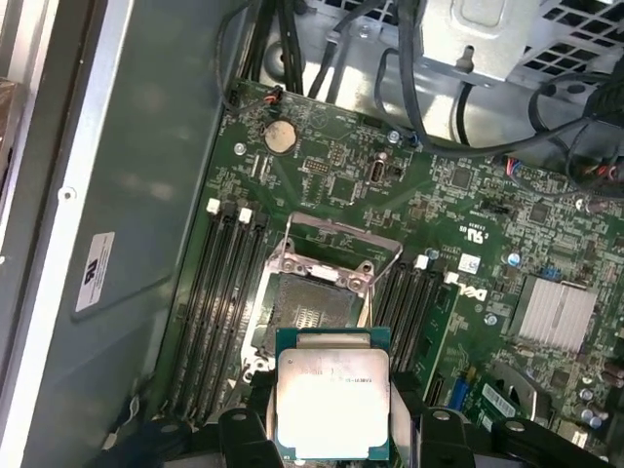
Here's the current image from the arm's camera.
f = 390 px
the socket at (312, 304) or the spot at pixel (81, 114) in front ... The spot at pixel (81, 114).
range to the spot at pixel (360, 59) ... 265 mm.
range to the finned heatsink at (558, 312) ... 253 mm.
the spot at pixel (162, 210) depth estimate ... 199 mm.
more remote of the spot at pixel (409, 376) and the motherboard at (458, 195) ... The motherboard at (458, 195).
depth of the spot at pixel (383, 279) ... 262 mm.
